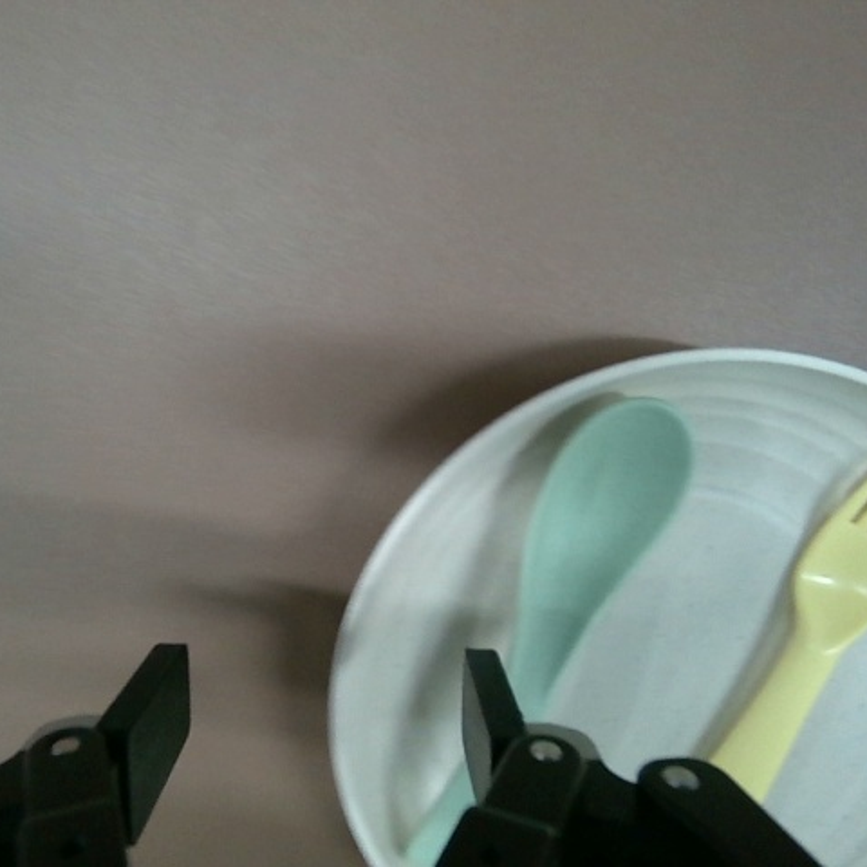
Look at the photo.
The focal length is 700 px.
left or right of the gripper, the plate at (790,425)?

right

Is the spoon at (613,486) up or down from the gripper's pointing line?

up

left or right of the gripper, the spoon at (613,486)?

right

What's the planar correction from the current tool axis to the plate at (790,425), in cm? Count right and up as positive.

[12.9, 6.4]

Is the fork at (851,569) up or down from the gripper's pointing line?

up

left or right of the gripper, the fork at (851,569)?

right

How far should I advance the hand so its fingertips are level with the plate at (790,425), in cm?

3.8

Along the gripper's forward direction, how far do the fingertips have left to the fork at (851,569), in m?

0.037

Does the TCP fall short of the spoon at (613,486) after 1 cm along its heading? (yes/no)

Yes

